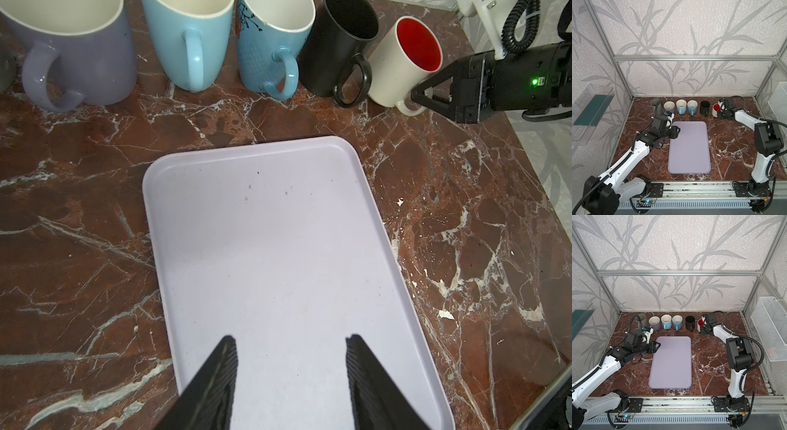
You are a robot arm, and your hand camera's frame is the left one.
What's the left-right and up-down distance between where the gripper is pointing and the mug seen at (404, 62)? 15.3 centimeters to the right and 10.3 centimeters up
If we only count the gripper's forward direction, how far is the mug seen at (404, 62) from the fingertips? 31.0 centimeters
